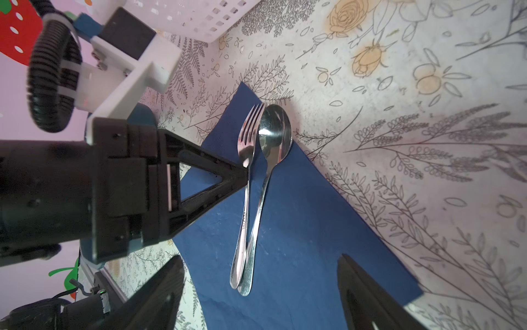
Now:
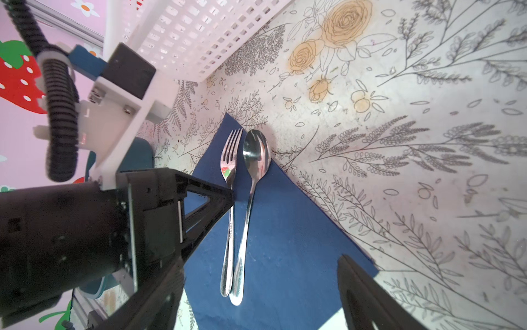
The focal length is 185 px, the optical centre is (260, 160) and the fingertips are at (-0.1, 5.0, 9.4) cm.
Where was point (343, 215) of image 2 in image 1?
[383, 220]
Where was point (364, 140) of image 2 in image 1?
[425, 131]
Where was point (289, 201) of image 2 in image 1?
[314, 195]
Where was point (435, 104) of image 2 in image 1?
out of view
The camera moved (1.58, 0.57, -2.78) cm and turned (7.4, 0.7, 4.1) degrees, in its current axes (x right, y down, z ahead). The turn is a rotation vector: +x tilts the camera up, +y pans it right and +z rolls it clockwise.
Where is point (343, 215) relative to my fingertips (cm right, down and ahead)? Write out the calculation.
In image 1: (383, 220)
Lens distortion: small
With the camera's turn undone = (383, 220) rotated by (-7.4, -0.7, -4.1) degrees = (391, 238)
Shift in x = 391 - 343 = 48 px
Pixels from centre = 391 - 260 = 131 px
Depth = (focal length * move right - pixels from centre * move ahead) / shift = (185 * 1.58 - 131 * (-2.78)) / 48 = (292.3 - (-364.18)) / 48 = 656.48 / 48 = 13.7 cm
Right of the camera ≈ 6.1 cm
Down from the camera ≈ 3.8 cm
Offset = (right, down, depth) - fingertips = (6.1, 3.8, 13.7) - (-0.1, 5.0, 9.4) = (6.2, -1.2, 4.3) cm
Between the fingers? no
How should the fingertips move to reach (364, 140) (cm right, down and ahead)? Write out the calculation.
In image 1: (425, 131)
Lens distortion: small
With the camera's turn undone = (425, 131) rotated by (-7.4, -0.7, -4.1) degrees = (417, 144)
Shift in x = 417 - 364 = 53 px
Pixels from centre = 417 - 260 = 157 px
Depth = (focal length * move right - pixels from centre * move ahead) / shift = (185 * 1.58 - 157 * (-2.78)) / 53 = (292.3 - (-436.46)) / 53 = 728.76 / 53 = 13.8 cm
Right of the camera = (x - centre x) * depth / focal length = (364 - 260) * 13.8 / 185 = 7.8 cm
Down from the camera = (y - centre y) * depth / focal length = (140 - 160) * 13.8 / 185 = -1.5 cm
Offset = (right, down, depth) - fingertips = (7.8, -1.5, 13.8) - (-0.1, 5.0, 9.4) = (7.9, -6.5, 4.4) cm
Between the fingers? no
